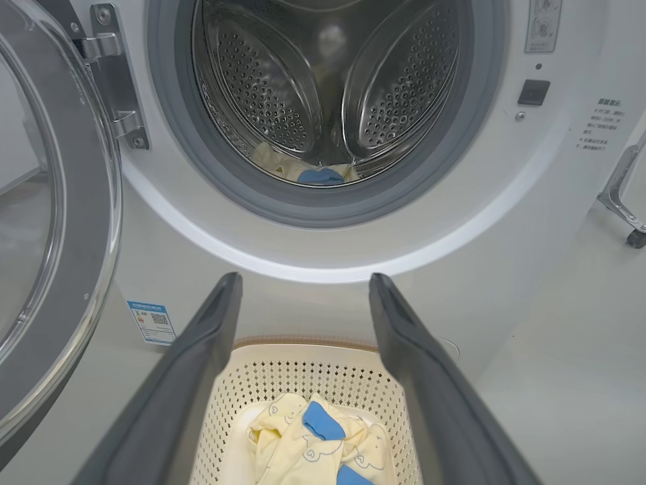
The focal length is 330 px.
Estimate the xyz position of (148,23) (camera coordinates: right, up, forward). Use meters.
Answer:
(-0.157, 0.198, 0.277)

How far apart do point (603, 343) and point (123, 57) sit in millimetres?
925

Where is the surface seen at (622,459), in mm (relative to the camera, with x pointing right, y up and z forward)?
(454, -330, 500)

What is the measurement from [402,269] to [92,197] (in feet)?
1.119

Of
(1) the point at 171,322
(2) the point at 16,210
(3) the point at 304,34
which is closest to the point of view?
(2) the point at 16,210

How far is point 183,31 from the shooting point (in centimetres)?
30.3

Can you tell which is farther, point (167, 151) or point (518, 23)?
point (167, 151)

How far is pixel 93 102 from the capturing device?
0.192 meters

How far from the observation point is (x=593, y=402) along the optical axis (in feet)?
1.882

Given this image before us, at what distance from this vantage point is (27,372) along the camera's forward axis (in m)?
0.197

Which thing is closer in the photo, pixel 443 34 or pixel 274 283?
pixel 443 34

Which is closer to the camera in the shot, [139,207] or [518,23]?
[518,23]

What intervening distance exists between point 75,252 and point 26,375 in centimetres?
9.1

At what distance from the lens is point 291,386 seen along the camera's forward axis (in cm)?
52.5

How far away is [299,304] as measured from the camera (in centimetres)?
48.2

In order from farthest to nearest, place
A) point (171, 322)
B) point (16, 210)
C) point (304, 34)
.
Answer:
point (171, 322) > point (304, 34) > point (16, 210)

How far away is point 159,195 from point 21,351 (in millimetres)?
225

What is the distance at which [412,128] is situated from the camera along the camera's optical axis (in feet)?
1.208

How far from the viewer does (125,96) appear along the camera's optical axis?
1.046 feet

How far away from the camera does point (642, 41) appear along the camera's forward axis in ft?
0.846

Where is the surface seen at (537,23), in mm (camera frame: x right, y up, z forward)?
(179, 182, 269)

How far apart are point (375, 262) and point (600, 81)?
0.286 m

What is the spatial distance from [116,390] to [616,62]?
0.767 meters
